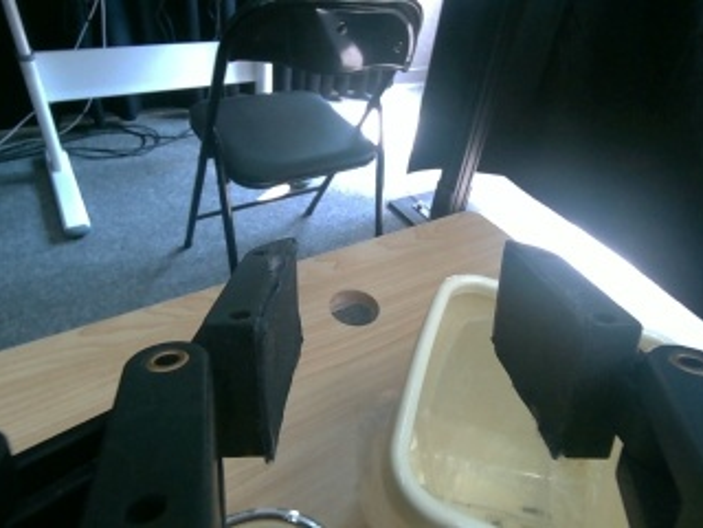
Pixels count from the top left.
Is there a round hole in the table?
Yes, there is a round hole in the tabletop.

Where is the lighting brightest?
On the right side

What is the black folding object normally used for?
Sitting on

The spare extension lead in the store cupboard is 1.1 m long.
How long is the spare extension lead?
1.1 m

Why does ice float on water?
Ice floats because it is less dense than liquid water.

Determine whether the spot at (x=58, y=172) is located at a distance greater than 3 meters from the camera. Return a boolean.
False

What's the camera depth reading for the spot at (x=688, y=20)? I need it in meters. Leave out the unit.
1.07

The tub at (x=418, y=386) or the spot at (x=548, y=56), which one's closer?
tub at (x=418, y=386)

